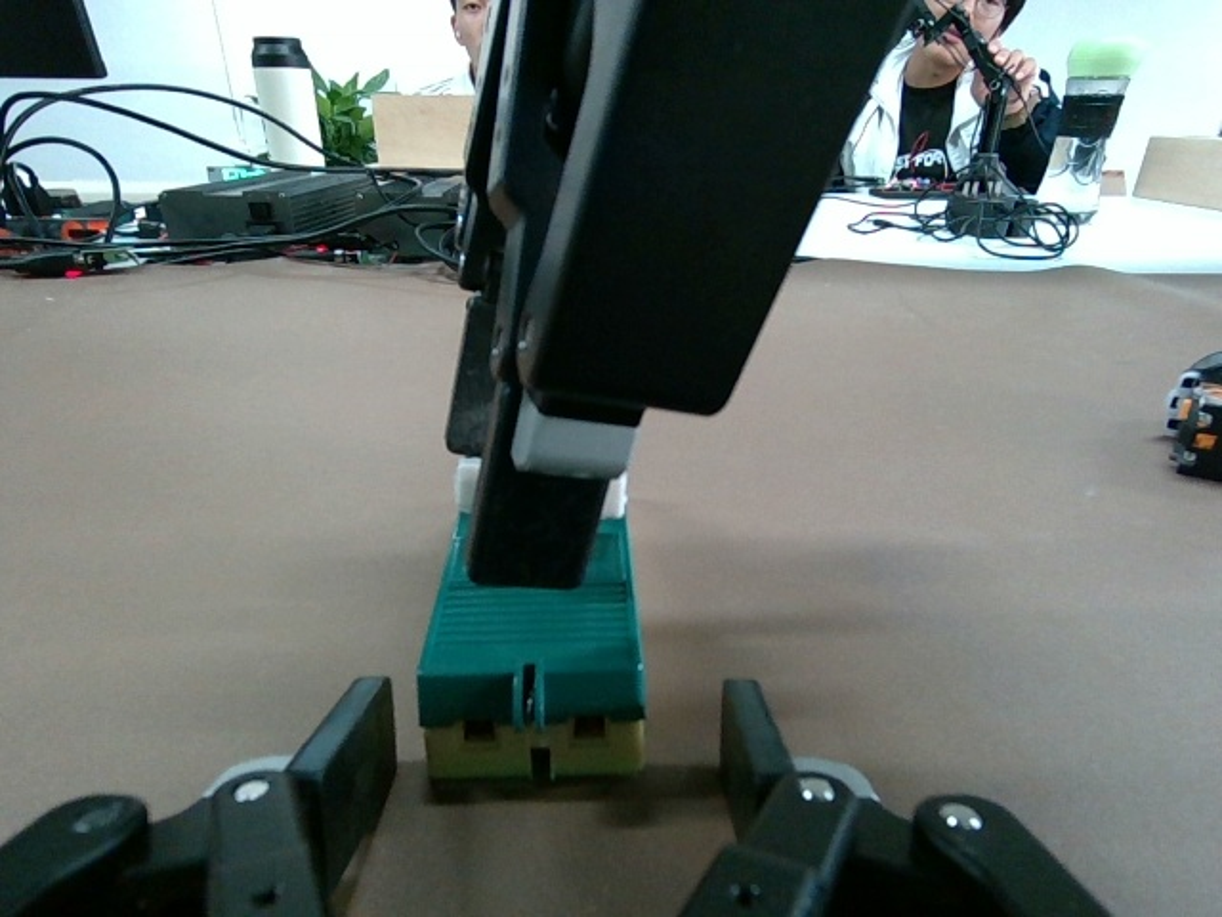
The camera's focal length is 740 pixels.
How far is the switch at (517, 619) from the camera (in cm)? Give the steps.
True size ~ 4.2 cm
Endpoints: (431, 621), (639, 617)
Apparent size = sqrt((639 - 431)**2 + (621 - 617)**2) = 208 px
Depth = focal length * true size / apparent size = 740 * 4.2 / 208 = 14.9 cm
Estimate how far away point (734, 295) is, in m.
0.104
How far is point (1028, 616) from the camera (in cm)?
20.0
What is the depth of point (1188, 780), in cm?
15.1
